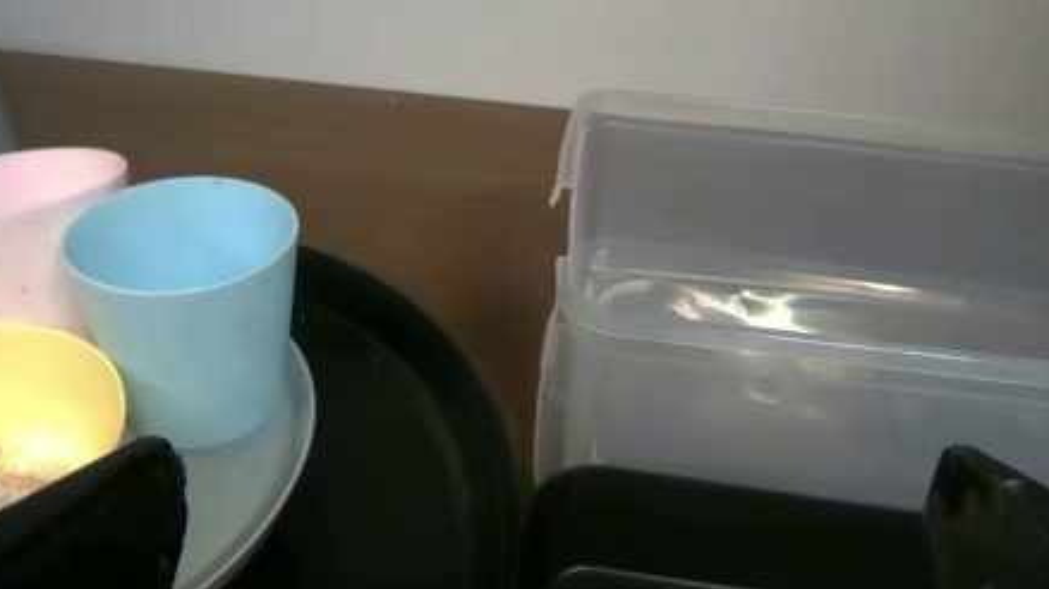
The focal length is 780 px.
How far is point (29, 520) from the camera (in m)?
0.070
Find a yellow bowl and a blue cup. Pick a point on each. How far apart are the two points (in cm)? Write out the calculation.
Yellow bowl: pixel (13, 386), depth ≈ 27.2 cm
Blue cup: pixel (183, 247), depth ≈ 29.7 cm
Difference in the image plane ≈ 6.8 cm
Depth difference = 29.7 - 27.2 = 2.5 cm
Total distance = √(difference in the image plane² + depth difference²) = √(6.8² + 2.5²) = 7.2 cm
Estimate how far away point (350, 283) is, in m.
0.374
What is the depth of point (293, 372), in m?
0.293
